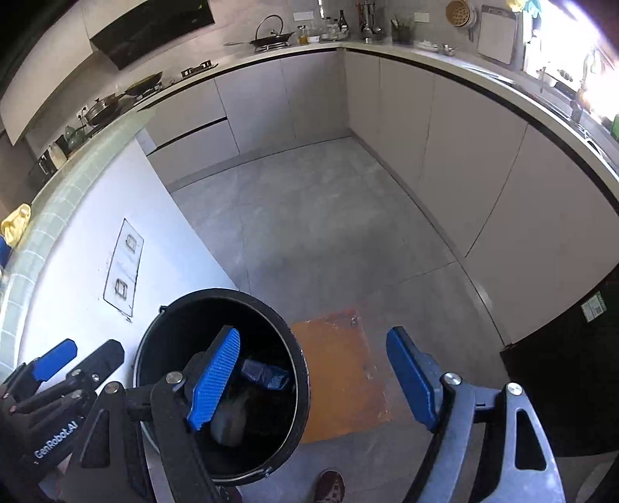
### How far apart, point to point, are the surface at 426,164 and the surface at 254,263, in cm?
91.1 centimeters.

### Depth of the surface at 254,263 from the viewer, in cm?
109.5 centimeters.

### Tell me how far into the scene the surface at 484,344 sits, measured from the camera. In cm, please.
73.0 centimeters.

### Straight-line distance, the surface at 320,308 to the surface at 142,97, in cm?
184.5 centimeters.

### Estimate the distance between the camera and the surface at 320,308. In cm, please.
93.1 centimeters.

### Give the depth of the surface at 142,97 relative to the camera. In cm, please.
102.0 centimeters.

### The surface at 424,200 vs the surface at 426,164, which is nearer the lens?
The surface at 426,164.

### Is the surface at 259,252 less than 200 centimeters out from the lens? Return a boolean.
True

